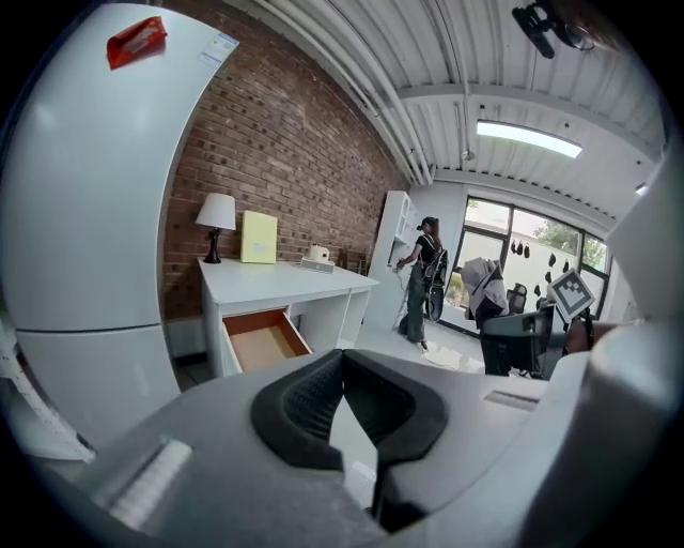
Relative to the camera, the spot at (264, 236) sits at a depth of 1.00 metres.
Relative to the camera, the spot at (407, 282) sits at a depth of 2.09 metres.
Relative to the camera, the spot at (410, 276) sits at a depth of 2.00 metres.
Relative to the camera, the spot at (430, 257) sits at a depth of 1.84 metres.
Relative to the camera, the spot at (431, 208) sits at a depth of 3.06 metres.
Relative to the camera, the spot at (367, 210) sits at a depth of 2.03 metres.
The camera depth at the spot at (434, 328) is 2.56 metres.
From the spot at (367, 210) to the spot at (430, 257) it is 1.01 metres.
